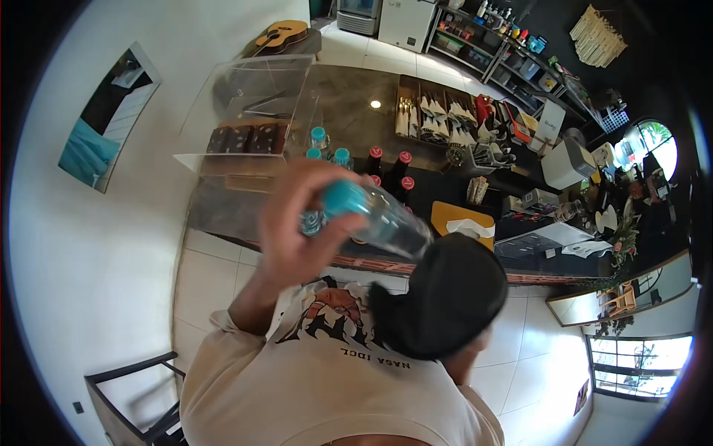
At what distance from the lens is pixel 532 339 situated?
4.711 feet

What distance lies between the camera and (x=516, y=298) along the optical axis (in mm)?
1558

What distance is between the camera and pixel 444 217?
57.4 cm

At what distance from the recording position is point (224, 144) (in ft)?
1.62

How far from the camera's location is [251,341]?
0.917 ft

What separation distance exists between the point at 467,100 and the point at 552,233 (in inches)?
25.47

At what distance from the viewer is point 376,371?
20.6 cm

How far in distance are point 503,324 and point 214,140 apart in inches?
86.01

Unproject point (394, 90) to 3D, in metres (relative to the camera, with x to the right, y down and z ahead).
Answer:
(0.146, -0.550, 0.796)

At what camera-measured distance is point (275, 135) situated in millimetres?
512

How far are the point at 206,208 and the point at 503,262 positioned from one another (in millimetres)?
1014

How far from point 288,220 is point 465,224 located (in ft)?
1.58

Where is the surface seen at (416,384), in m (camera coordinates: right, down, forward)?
(0.064, 0.172, 0.199)

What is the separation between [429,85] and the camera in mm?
810

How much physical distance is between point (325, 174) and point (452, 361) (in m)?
0.35

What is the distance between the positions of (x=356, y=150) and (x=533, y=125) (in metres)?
0.79

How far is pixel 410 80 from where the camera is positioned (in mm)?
827

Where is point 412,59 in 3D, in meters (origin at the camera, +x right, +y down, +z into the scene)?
(0.630, -1.941, 2.062)
